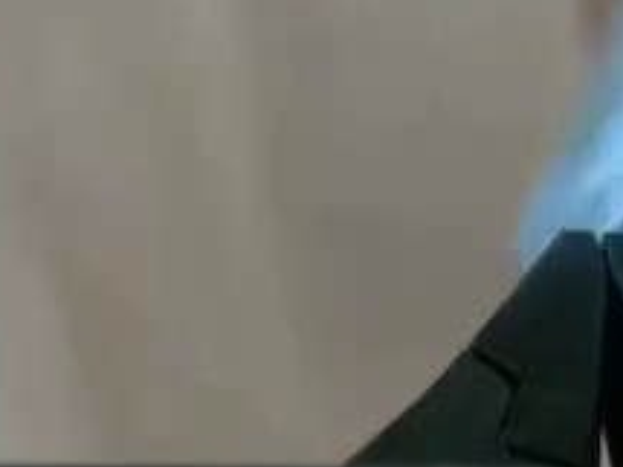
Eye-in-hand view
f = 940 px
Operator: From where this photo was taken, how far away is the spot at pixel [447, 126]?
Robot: 12.0 centimeters
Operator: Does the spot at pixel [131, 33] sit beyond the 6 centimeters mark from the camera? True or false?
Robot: True
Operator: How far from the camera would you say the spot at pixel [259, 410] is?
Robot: 13.4 centimeters
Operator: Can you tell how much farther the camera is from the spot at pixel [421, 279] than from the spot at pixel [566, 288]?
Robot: 3.9 centimeters
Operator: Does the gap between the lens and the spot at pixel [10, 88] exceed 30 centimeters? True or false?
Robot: False
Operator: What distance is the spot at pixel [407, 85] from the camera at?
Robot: 12.0 centimeters
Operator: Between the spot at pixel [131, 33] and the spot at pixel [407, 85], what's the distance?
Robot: 3.6 centimeters
